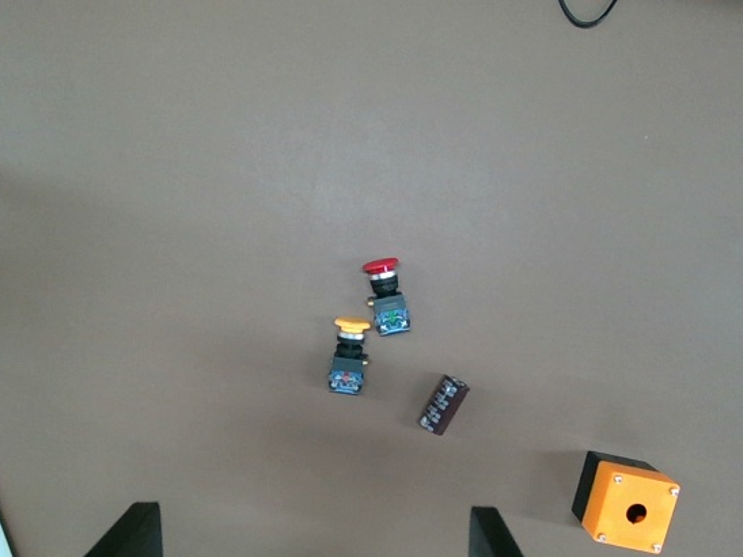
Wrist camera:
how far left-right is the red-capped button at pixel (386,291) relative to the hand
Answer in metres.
Maybe 0.048 metres right.

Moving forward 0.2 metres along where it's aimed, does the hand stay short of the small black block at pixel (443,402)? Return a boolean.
True

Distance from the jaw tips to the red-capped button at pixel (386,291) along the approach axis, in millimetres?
401 millimetres in the pointing direction.

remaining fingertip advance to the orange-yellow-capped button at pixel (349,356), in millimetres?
404 millimetres.

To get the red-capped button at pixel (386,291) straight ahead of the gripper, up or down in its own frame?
In the gripper's own frame, pointing straight at the red-capped button at pixel (386,291) requires the gripper to move up.

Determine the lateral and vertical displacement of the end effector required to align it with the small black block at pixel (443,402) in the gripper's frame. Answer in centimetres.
Move the gripper 11.0 centimetres right and 6.7 centimetres down.

